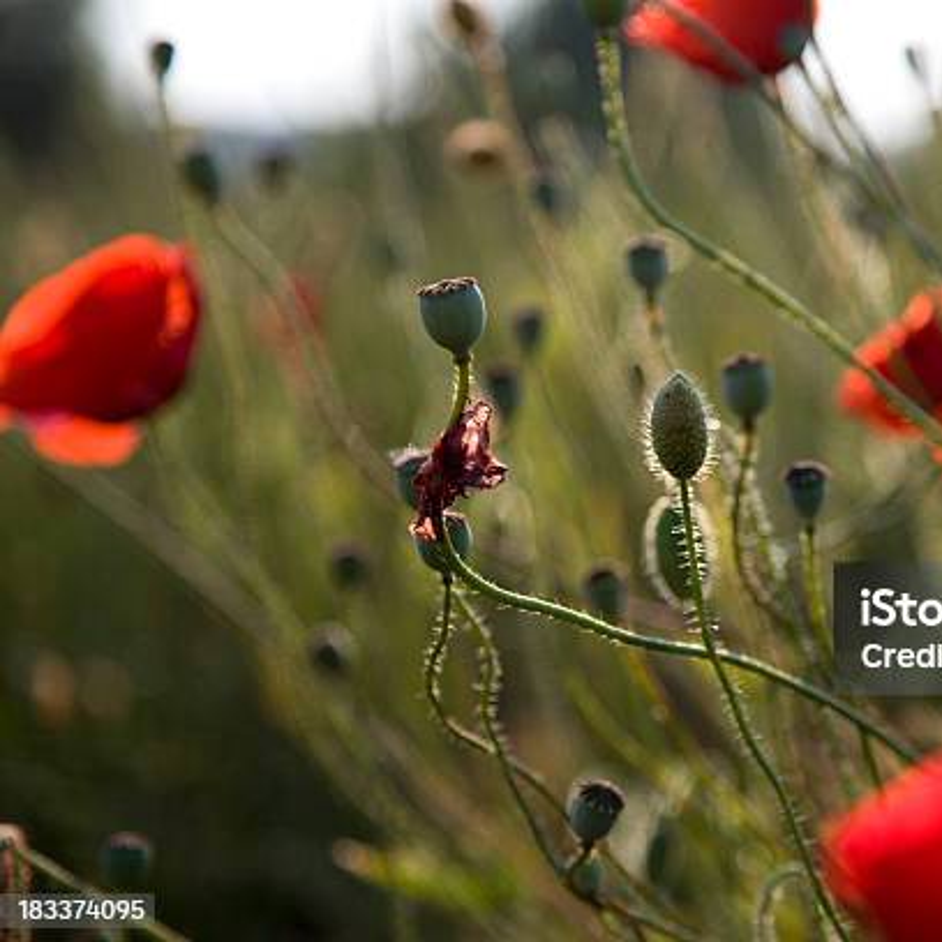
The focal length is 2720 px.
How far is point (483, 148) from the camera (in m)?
0.724
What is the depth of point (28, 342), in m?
0.648
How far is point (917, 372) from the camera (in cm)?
63.0
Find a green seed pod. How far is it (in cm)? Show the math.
Pixel: (679, 428)
Edges: (677, 372), (682, 479)
Span in pixels = √((682 − 677)² + (479 − 372)²) = 107 px
Physical span ≈ 1.8 cm
Depth = focal length × physical span / span in pixels = 2720 × 1.8 / 107 = 45.8 cm
